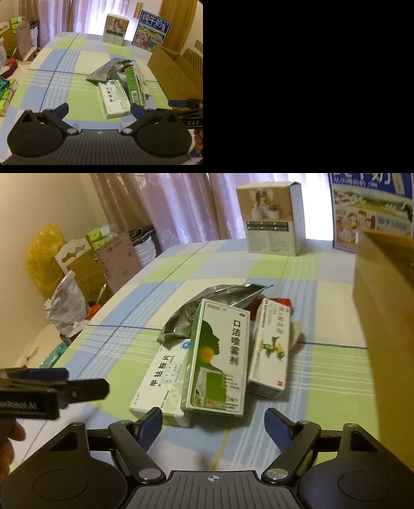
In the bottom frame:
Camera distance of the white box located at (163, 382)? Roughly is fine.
Roughly 239 millimetres
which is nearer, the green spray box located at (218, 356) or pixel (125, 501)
Pixel (125, 501)
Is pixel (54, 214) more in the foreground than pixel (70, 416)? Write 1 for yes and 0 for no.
0
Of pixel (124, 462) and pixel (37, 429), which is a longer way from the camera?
Pixel (37, 429)
